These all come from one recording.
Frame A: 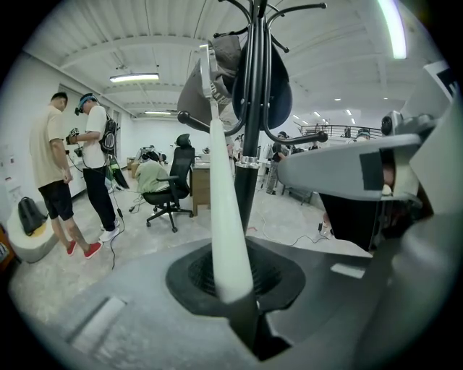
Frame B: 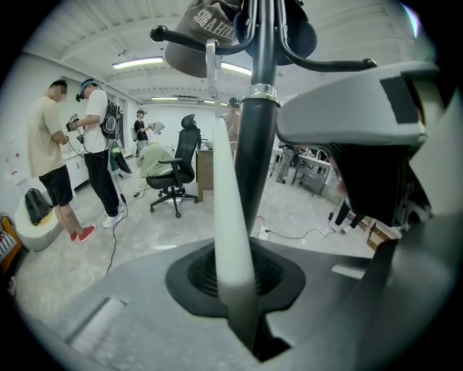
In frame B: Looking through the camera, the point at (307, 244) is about 3.3 ft away.
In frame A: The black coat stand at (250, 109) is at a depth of 0.6 ft.
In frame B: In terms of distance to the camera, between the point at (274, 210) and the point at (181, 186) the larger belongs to the point at (274, 210).
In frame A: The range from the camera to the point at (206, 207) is 6.3 ft.
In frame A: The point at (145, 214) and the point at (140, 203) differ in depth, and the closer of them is the point at (145, 214).
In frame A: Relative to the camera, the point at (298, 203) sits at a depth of 7.9 ft.
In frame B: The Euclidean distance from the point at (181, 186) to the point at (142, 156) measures 2.2 ft.
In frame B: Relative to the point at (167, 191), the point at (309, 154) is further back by 4.9 ft.
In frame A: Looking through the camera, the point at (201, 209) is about 6.1 ft away.
